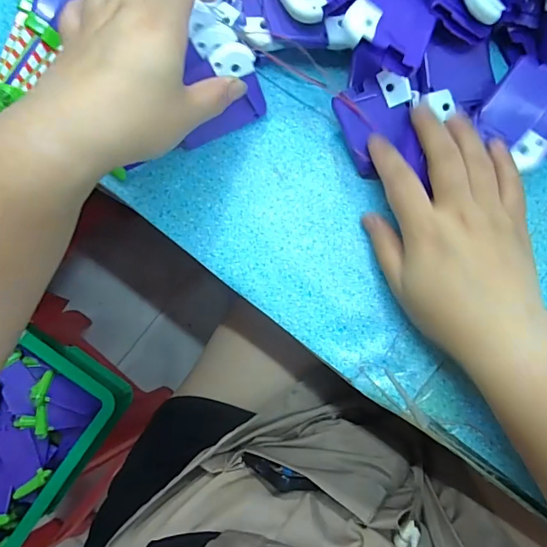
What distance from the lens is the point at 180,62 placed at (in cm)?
21.6

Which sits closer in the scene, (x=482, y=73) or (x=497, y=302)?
(x=497, y=302)

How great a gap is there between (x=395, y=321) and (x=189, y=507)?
0.786 ft

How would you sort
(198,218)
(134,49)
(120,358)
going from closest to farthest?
(134,49)
(198,218)
(120,358)

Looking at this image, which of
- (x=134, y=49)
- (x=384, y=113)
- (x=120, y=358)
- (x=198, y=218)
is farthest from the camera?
(x=120, y=358)

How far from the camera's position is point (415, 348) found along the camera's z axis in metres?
0.277

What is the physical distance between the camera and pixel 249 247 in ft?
0.956

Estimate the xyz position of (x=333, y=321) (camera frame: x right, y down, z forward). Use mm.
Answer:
(42, 32, 283)

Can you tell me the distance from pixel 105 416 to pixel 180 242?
320 millimetres

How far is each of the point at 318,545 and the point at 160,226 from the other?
0.894ft

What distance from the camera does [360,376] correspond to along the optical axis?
0.912 ft

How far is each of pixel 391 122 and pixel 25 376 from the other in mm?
525

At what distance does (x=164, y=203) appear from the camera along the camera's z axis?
0.298m

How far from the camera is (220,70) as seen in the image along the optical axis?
0.261 m

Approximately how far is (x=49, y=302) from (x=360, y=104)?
0.972 meters

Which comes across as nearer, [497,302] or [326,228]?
[497,302]

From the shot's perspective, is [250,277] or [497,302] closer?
[497,302]

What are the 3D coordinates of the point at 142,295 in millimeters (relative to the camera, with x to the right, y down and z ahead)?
(-302, 48, 1011)

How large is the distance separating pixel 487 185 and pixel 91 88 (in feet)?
0.717

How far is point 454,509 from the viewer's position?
38.2 cm

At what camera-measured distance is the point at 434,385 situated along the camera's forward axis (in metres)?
0.274

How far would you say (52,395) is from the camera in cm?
53.7

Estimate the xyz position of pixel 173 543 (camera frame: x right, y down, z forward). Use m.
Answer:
(-0.074, 0.202, 0.334)
